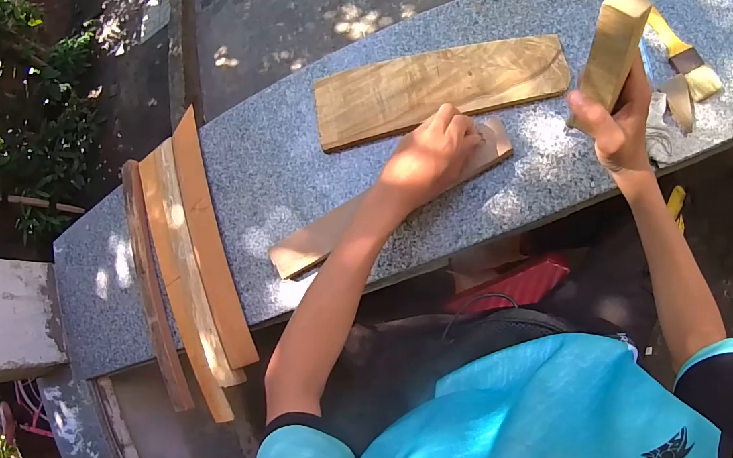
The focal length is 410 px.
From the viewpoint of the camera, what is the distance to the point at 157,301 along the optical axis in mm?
577

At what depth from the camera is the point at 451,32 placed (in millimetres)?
474

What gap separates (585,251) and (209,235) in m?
0.538

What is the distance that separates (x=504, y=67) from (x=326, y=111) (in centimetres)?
22.3

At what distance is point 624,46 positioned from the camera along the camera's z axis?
0.216 m

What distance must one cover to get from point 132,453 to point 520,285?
2.805ft

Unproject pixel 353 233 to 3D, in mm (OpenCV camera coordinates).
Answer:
(-13, 4, 400)

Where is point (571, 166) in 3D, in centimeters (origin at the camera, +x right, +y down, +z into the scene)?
(22.2, -6.9, 40.9)

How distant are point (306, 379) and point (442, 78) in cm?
35.7

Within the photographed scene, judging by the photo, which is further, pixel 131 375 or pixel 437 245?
pixel 131 375

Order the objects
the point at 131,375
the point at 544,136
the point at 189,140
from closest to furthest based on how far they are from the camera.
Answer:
the point at 544,136, the point at 189,140, the point at 131,375

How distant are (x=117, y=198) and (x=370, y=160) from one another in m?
0.504

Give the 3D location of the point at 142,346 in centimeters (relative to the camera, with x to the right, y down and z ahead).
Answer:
(-38.2, 19.3, 60.1)

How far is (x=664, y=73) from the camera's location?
37.8 centimetres

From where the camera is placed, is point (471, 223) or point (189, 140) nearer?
point (471, 223)

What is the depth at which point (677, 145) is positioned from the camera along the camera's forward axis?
363 mm

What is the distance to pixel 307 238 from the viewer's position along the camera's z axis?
1.589ft

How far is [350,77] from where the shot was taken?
19.59 inches

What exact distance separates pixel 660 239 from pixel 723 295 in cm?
94.2

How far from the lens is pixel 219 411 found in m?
0.523

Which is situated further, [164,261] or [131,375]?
[131,375]

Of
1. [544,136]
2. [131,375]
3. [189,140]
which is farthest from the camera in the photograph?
[131,375]

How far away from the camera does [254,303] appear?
1.725ft
